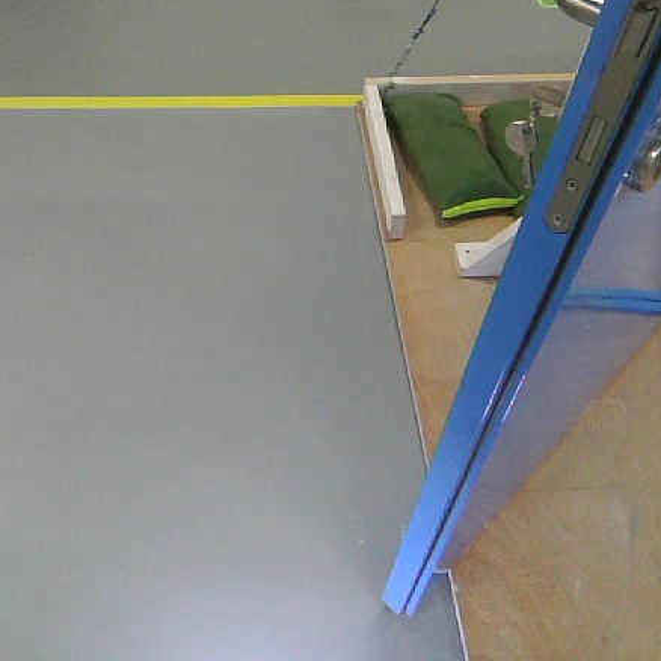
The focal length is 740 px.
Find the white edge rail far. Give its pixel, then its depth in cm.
(491, 89), 206.3 cm
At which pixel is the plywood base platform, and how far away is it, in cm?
(628, 538), 129.3 cm
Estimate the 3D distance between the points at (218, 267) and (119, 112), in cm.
65.6
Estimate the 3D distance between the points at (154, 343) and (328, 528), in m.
0.540
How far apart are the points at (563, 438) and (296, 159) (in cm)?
98.7
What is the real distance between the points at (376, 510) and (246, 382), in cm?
37.0
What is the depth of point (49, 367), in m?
1.551
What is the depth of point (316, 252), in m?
1.756
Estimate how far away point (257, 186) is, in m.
1.895
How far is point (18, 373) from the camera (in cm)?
154.1
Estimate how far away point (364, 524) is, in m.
1.339
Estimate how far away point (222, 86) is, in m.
2.182
